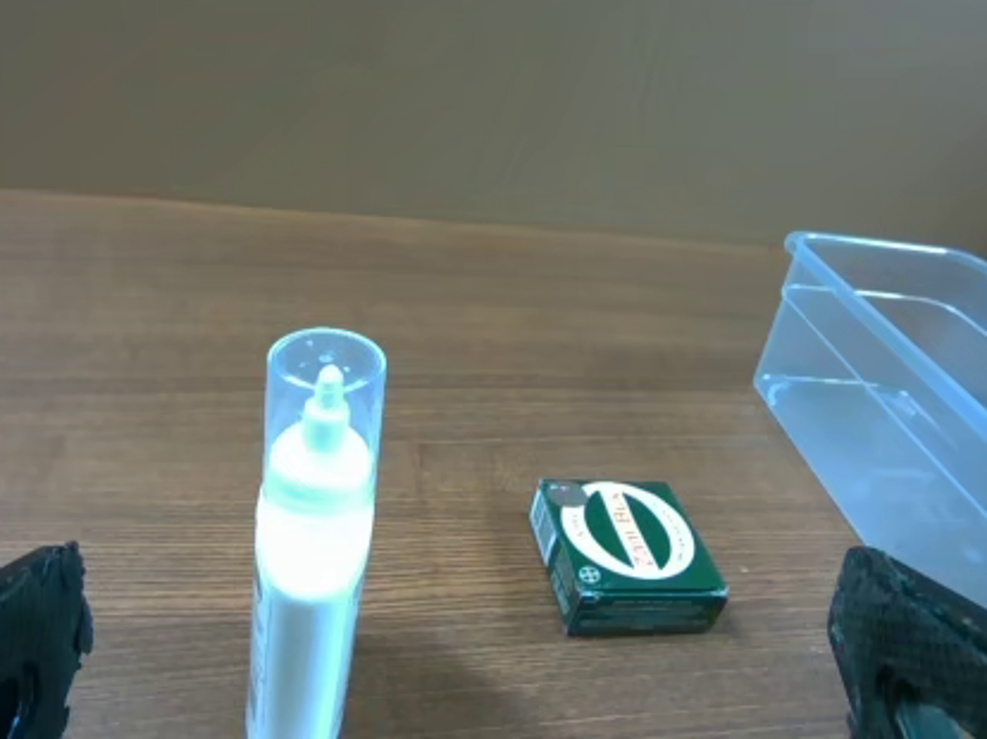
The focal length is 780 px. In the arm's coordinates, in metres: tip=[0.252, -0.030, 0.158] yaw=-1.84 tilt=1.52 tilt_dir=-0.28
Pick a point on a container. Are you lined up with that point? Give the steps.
Container: at (926, 365)
Going straight down, the gripper lands: below the picture
Offset right in the picture ≈ 0.213 m
Offset up in the picture ≈ 0.210 m
Picture right, in the arm's axes = (cos(yaw), sin(yaw)) = (cos(-1.84), sin(-1.84)) = (-0.266, -0.964)
Picture up, in the arm's axes = (-sin(yaw), cos(yaw)) = (0.964, -0.266)
Move = offset right × picture right + offset up × picture up = 0.213 × (-0.266, -0.964) + 0.210 × (0.964, -0.266) = (0.146, -0.261) m
Target = tip + move = (0.252, -0.030) + (0.146, -0.261) = (0.398, -0.291) m
Length of the move = √(0.146² + (-0.261)²) = 0.299 m
Lined up (within 0.02 m)? 0.299 ≥ 0.02, so no
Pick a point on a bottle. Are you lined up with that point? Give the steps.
Bottle: at (306, 620)
Going straight down, the gripper lands: below the picture
Offset right in the picture ≈ -0.024 m
Offset up in the picture ≈ 0.059 m
Picture right, in the arm's axes = (cos(yaw), sin(yaw)) = (cos(-1.84), sin(-1.84)) = (-0.266, -0.964)
Picture up, in the arm's axes = (-sin(yaw), cos(yaw)) = (0.964, -0.266)
Move = offset right × picture right + offset up × picture up = -0.024 × (-0.266, -0.964) + 0.059 × (0.964, -0.266) = (0.063, 0.007) m
Target = tip + move = (0.252, -0.030) + (0.063, 0.007) = (0.315, -0.023) m
Length of the move = √(0.063² + 0.007²) = 0.063 m
Lined up (within 0.02 m)? 0.063 ≥ 0.02, so no
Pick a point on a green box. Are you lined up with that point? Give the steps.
Green box: at (635, 575)
Going straight down, the gripper lands: below the picture
Offset right in the picture ≈ 0.092 m
Offset up in the picture ≈ 0.146 m
Picture right, in the arm's axes = (cos(yaw), sin(yaw)) = (cos(-1.84), sin(-1.84)) = (-0.266, -0.964)
Picture up, in the arm's axes = (-sin(yaw), cos(yaw)) = (0.964, -0.266)
Move = offset right × picture right + offset up × picture up = 0.092 × (-0.266, -0.964) + 0.146 × (0.964, -0.266) = (0.116, -0.128) m
Target = tip + move = (0.252, -0.030) + (0.116, -0.128) = (0.368, -0.158) m
Length of the move = √(0.116² + (-0.128)²) = 0.173 m
Lined up (within 0.02 m)? 0.173 ≥ 0.02, so no
